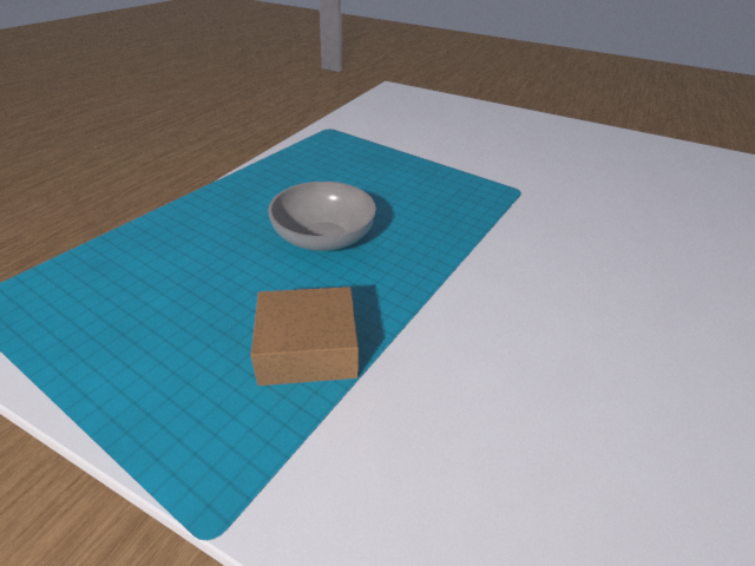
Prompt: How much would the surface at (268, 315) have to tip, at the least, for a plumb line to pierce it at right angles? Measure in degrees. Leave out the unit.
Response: 0

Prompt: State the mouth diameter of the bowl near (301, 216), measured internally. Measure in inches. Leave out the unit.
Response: 4.6

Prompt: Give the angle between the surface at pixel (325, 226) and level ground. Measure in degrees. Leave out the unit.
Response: 2

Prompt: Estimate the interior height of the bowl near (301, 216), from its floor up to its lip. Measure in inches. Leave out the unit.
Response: 1.5

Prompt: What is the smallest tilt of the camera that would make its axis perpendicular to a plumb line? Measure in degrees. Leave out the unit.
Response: 41

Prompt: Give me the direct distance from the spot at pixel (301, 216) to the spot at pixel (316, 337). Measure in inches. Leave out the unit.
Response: 9.3

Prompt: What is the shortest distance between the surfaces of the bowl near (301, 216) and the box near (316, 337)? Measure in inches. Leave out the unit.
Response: 3.1

